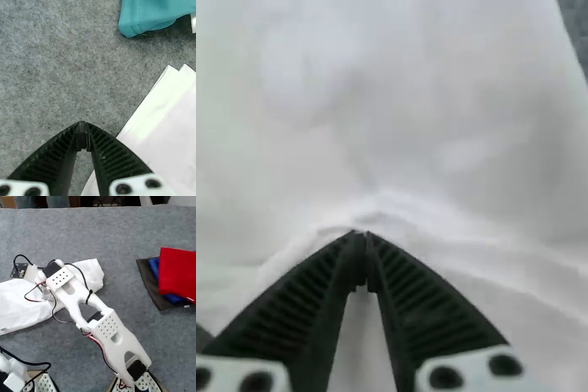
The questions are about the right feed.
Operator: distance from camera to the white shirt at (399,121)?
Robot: 115 mm
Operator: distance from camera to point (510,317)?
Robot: 137 mm
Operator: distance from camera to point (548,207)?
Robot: 127 mm
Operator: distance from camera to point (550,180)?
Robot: 124 mm
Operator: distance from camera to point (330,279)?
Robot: 105 mm
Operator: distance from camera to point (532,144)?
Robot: 120 mm
